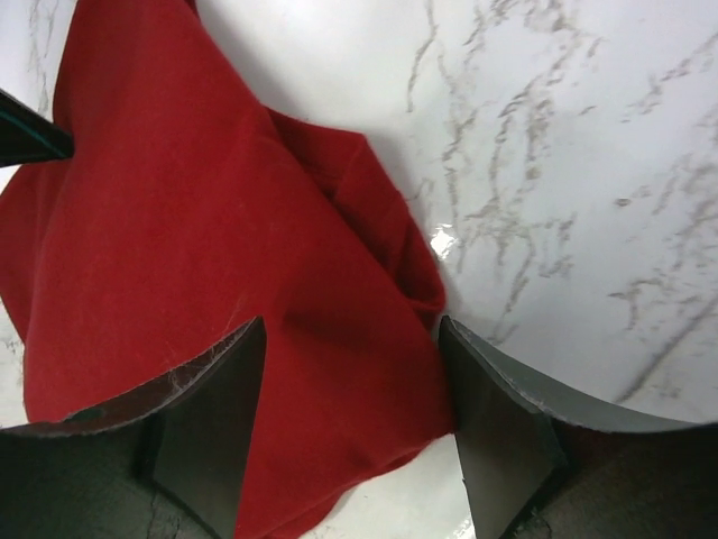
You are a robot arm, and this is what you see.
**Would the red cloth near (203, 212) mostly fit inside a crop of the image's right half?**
no

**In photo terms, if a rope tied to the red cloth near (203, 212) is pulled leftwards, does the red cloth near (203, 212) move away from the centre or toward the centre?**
away from the centre

